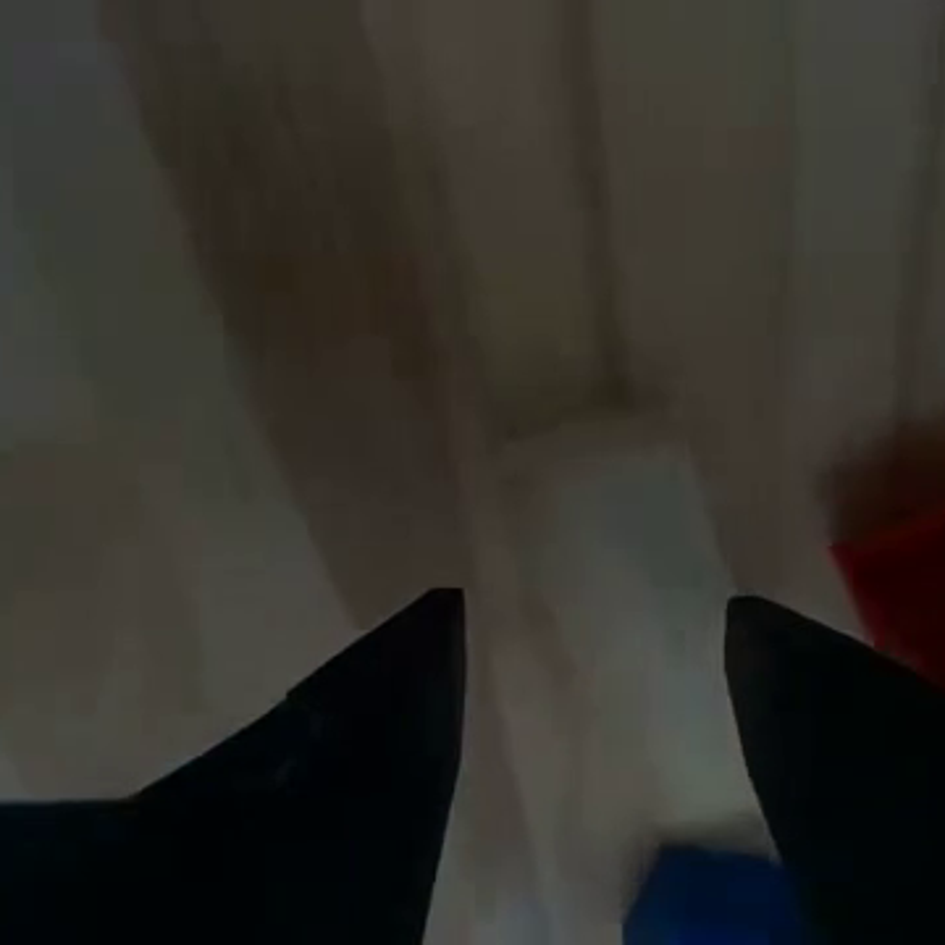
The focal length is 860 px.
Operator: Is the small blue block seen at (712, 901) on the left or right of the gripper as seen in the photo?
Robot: right
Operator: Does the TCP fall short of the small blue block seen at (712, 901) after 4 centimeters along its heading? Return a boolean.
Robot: false
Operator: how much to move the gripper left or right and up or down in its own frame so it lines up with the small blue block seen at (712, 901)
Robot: right by 2.4 centimeters, then down by 7.4 centimeters
